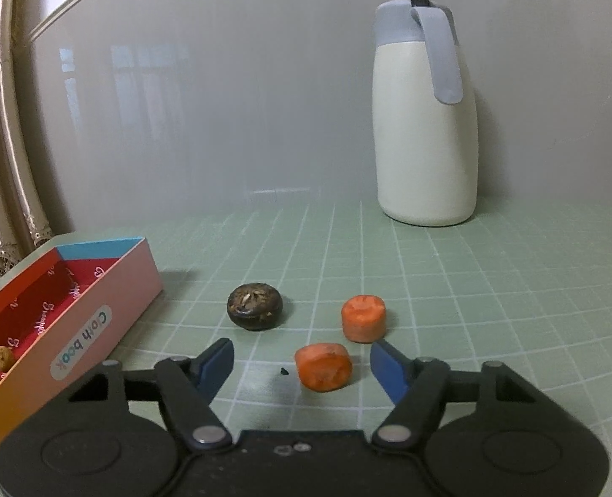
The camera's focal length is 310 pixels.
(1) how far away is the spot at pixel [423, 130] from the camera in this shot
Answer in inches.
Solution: 11.6 in
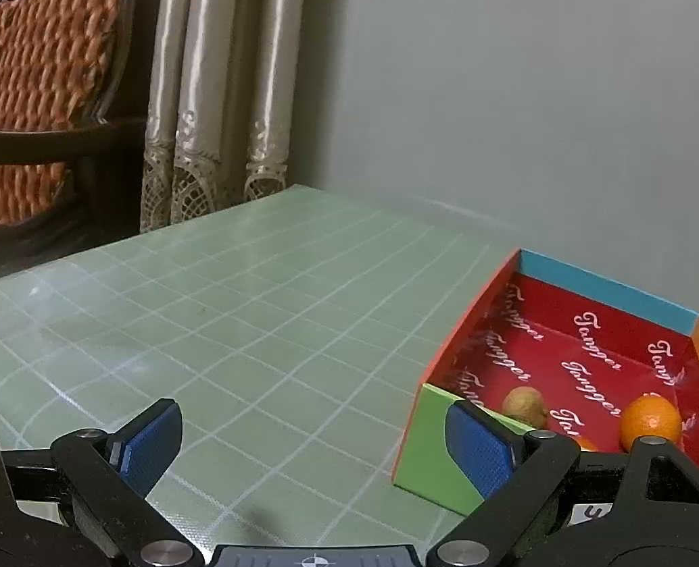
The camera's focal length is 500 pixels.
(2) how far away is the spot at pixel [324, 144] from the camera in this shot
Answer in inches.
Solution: 29.3 in
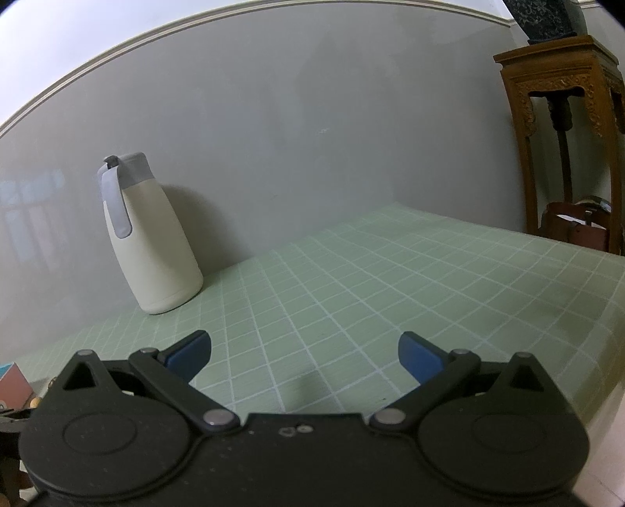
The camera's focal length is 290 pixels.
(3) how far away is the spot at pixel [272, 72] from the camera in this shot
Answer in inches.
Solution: 19.6 in
